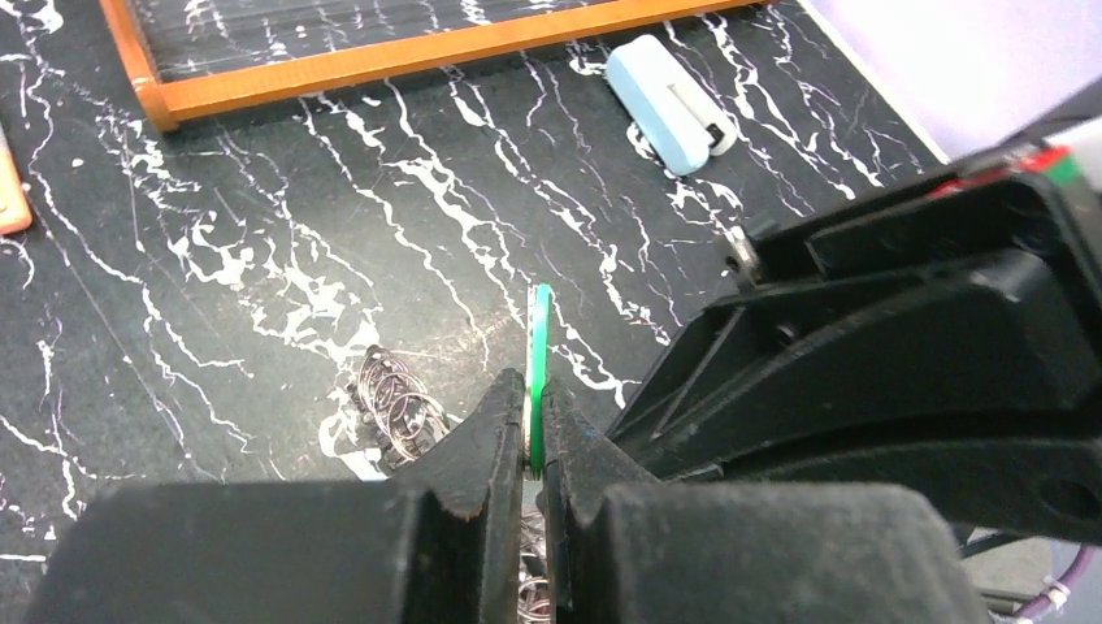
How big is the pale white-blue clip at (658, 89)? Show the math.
Real size ≈ 10.2 cm
Opposite edges: (624, 44), (708, 156)
Size in the image = √((708 − 624)² + (156 − 44)²) = 140 px
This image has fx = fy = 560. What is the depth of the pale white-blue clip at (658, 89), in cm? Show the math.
Depth = focal length × real size / size in the image = 560 × 10.2 / 140 = 40.8 cm
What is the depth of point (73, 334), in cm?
28.0
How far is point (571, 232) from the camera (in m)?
0.373
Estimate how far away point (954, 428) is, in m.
0.098
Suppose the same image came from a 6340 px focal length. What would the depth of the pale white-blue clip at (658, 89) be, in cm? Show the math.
Depth = focal length × real size / size in the image = 6340 × 10.2 / 140 = 461.9 cm
